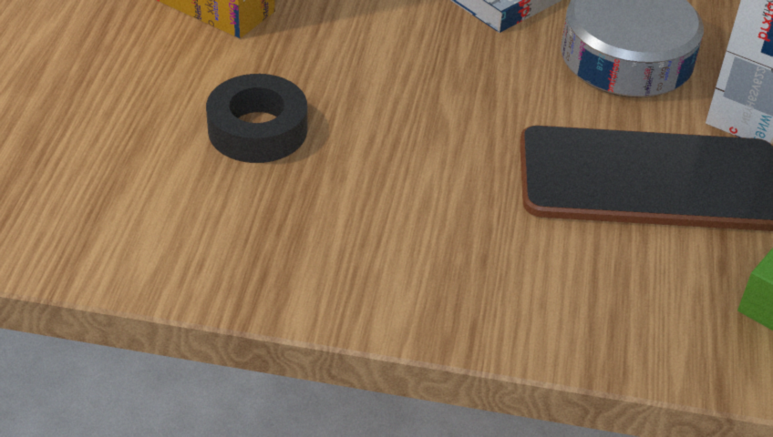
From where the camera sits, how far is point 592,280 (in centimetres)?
66.6

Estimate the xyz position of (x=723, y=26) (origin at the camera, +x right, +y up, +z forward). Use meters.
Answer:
(0.224, 0.127, 0.834)

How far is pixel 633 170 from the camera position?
0.717 meters

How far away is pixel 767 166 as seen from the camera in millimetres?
724

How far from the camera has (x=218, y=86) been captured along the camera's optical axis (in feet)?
2.421

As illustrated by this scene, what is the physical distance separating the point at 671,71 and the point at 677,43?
0.017 m

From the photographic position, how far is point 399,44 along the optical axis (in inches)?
31.73

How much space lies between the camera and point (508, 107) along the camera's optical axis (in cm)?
76.5

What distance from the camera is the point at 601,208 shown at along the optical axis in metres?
0.693

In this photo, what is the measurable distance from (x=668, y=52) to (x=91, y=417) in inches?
43.59

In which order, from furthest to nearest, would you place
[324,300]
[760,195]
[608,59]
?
1. [608,59]
2. [760,195]
3. [324,300]

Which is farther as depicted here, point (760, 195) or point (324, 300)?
point (760, 195)

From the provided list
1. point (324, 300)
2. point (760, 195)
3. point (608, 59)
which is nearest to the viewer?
point (324, 300)

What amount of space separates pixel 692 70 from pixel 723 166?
8.8 cm

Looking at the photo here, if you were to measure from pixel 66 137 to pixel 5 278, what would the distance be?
0.111 m

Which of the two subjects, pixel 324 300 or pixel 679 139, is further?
pixel 679 139

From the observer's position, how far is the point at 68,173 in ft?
2.322

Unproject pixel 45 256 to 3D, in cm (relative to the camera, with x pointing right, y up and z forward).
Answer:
(-18.0, -2.0, 66.2)

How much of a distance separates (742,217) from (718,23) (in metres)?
0.195

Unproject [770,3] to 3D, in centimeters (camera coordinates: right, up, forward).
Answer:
(21.1, 11.8, 68.9)

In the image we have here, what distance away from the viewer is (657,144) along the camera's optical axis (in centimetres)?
73.4

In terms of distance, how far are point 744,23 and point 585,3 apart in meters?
0.114
